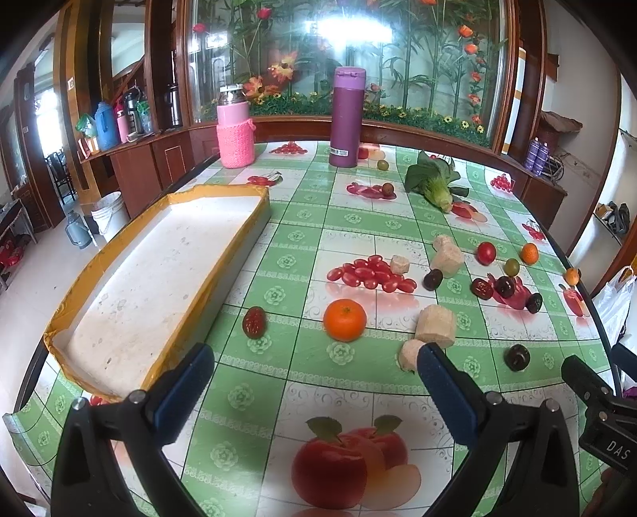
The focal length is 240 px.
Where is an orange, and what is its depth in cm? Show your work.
Pixel: (344, 320)
Opposite edges: (324, 311), (364, 329)
Size in pixels = √((364 − 324)² + (329 − 311)²) = 44 px
Real size ≈ 3.5 cm
Distance from the camera = focal length × real size ÷ size in pixels = 240 × 3.5 ÷ 44 = 19.1 cm
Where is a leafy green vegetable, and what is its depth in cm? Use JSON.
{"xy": [434, 185], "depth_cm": 36.4}
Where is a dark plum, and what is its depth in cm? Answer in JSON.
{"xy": [516, 357], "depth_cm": 16.3}
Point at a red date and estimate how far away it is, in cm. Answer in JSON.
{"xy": [254, 322], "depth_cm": 19.5}
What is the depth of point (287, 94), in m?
1.038
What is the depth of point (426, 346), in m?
0.101
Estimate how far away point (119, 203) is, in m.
1.303
